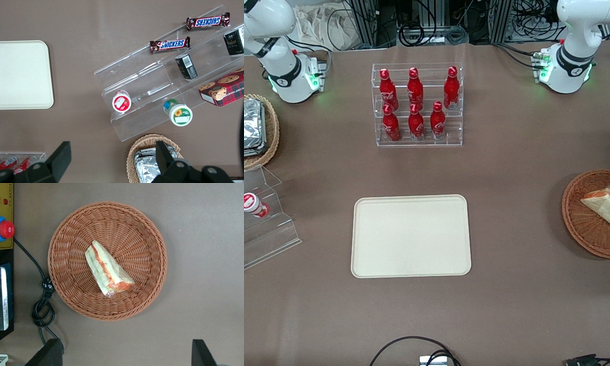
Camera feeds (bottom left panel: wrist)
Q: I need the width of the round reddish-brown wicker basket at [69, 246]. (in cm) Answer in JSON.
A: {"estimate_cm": 29.2}
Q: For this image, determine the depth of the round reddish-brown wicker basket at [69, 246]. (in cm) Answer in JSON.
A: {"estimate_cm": 57.3}
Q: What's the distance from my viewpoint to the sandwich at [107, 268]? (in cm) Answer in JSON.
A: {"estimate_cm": 49.8}
